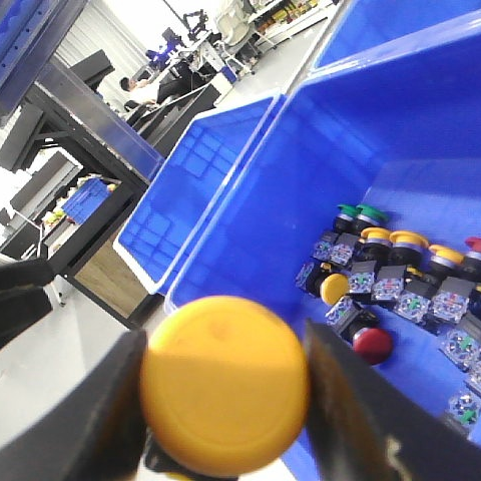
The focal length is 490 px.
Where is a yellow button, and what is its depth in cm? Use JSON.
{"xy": [224, 378], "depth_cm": 10.3}
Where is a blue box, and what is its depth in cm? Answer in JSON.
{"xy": [157, 237], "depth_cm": 103.7}
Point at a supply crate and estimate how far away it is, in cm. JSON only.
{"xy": [372, 22], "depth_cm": 62.1}
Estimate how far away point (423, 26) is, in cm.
64.5
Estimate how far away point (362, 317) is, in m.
0.498
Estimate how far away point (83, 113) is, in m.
1.002
